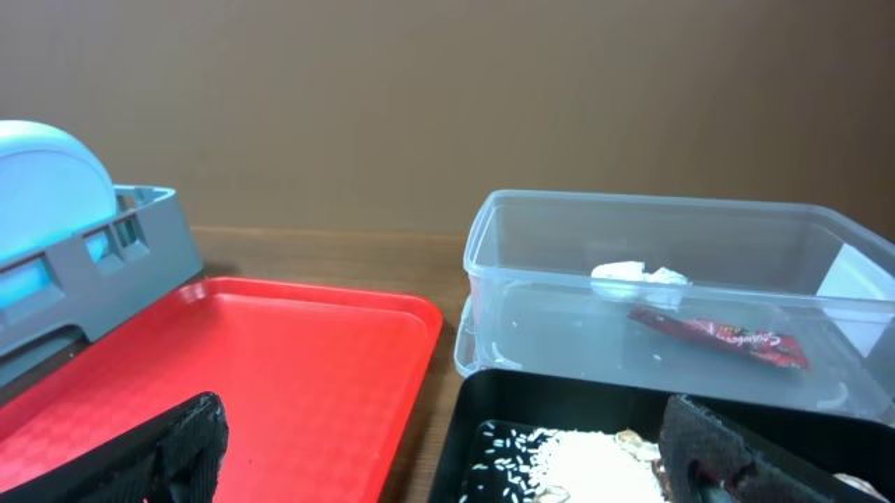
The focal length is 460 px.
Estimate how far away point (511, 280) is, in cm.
31.7
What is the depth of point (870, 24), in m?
0.467
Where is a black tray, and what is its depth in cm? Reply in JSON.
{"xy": [846, 445], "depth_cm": 27.4}
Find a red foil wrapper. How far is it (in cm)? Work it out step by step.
Location: (769, 347)
Edges: (631, 313), (804, 356)
Size in pixels = √((804 − 631)² + (356 − 313)²) = 178 px
True size ≈ 12.2 cm
Distance = focal length × true size ÷ size in pixels = 460 × 12.2 ÷ 178 = 31.5 cm
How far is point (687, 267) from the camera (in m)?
0.459
